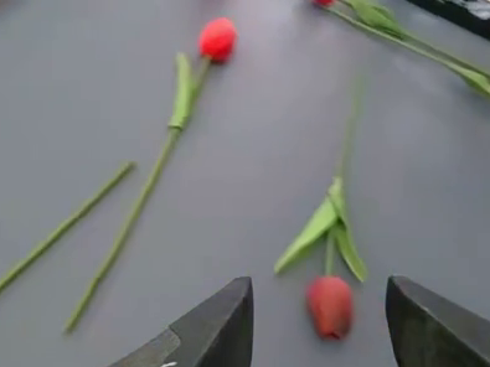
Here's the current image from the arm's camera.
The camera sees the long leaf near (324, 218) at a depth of 34.2 centimetres.
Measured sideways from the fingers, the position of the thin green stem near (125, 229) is 13.0 centimetres to the left.
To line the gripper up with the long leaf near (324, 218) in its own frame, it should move 2.4 centimetres to the right and 5.5 centimetres down.
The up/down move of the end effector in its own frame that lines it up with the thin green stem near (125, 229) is 5.0 centimetres down.
